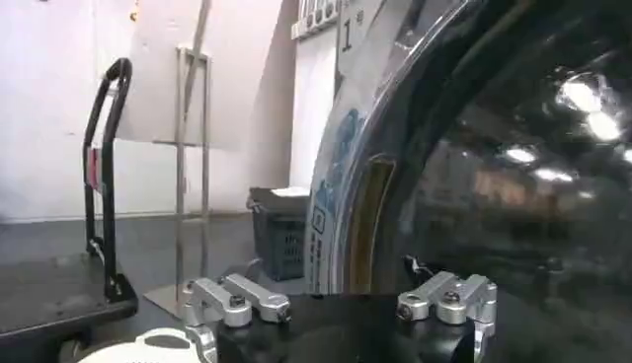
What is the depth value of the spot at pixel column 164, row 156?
Roughly 2.81 metres.
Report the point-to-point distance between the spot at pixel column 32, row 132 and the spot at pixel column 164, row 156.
Just about 0.88 metres.
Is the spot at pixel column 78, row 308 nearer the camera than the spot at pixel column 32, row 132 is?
Yes
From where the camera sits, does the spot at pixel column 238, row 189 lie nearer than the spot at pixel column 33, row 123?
No
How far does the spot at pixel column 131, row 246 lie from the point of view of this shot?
It's 2.01 metres away.
